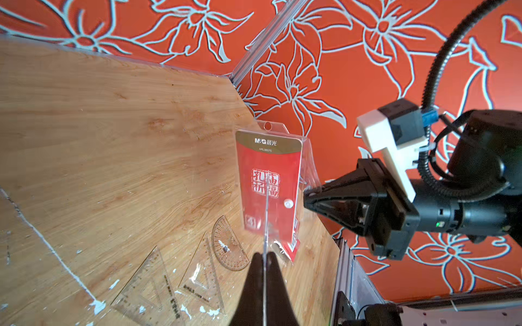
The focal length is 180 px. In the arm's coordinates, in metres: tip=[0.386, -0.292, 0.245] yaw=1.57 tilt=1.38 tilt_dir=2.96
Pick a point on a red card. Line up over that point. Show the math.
Red card: at (269, 154)
Going straight down, the gripper lands at: (129, 322)
Offset right in the picture: about 0.026 m
Offset up in the picture: about 0.114 m
Picture right, in the arm's axes = (cos(yaw), sin(yaw)) = (cos(1.57), sin(1.57)) = (0.001, 1.000)
Picture up, in the arm's axes = (-sin(yaw), cos(yaw)) = (-1.000, 0.001)
Move = offset right * picture right + offset up * picture up = 0.026 * (0.001, 1.000) + 0.114 * (-1.000, 0.001) = (-0.114, 0.026) m
Target = tip + move = (0.386, -0.292) + (-0.114, 0.026) = (0.272, -0.266) m
Distance to move = sqrt((-0.114)^2 + 0.026^2) = 0.117 m
Lined up before moving (within 0.02 m)? 0.117 >= 0.02, so no
